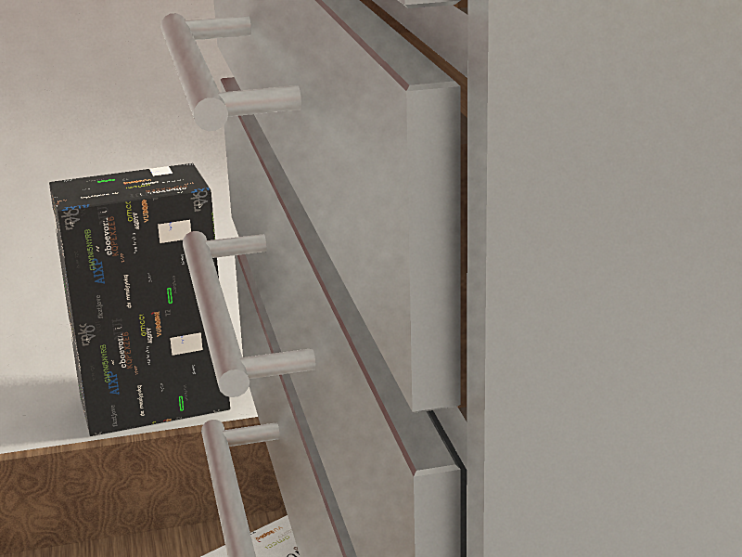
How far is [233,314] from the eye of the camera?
41.33 inches

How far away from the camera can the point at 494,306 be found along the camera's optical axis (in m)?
0.262

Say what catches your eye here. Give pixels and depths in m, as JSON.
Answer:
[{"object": "box", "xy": [135, 295], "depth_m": 0.841}]

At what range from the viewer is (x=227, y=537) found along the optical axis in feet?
1.636

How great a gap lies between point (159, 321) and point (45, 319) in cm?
23.7

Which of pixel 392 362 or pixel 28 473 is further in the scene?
pixel 28 473

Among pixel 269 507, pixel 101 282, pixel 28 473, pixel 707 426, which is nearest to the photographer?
pixel 707 426

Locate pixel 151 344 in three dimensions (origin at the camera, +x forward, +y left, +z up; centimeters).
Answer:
(85.9, 15.4, -4.7)

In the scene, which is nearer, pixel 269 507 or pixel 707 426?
pixel 707 426

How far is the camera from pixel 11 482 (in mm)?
704

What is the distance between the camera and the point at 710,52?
25.0cm

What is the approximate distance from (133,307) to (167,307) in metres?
0.024

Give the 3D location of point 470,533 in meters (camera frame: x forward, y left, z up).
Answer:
(0.297, -0.024, -0.062)

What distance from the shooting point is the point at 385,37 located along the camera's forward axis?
0.986 feet

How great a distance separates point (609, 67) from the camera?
0.246 meters

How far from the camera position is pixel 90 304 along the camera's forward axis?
0.833 m

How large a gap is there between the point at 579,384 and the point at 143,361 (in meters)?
0.624

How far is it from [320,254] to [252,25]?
11.9 centimetres
